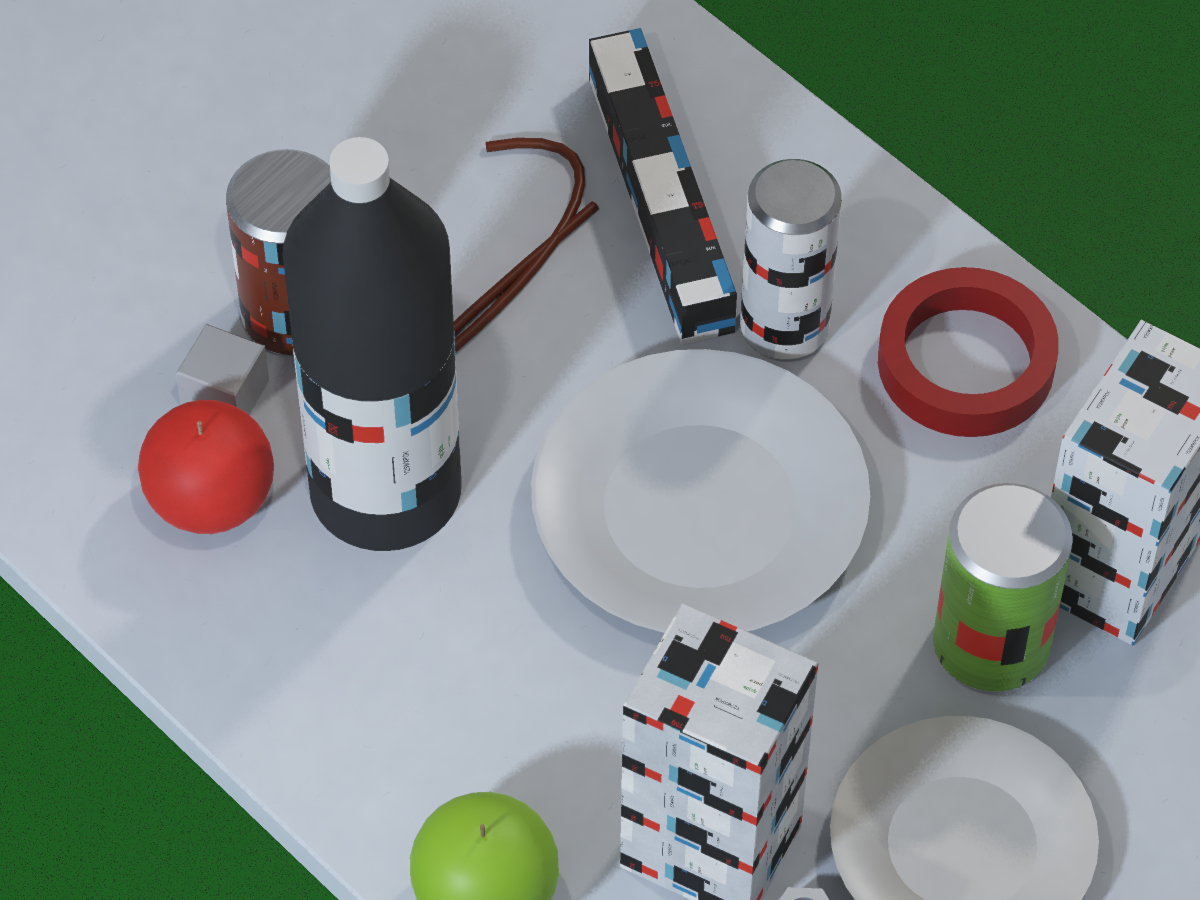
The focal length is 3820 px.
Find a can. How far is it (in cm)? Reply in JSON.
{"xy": [789, 258], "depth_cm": 216.1}
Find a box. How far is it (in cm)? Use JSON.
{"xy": [715, 759], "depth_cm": 191.7}
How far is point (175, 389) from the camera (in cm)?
223.9
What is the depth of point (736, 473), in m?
2.205
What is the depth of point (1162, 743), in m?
2.115
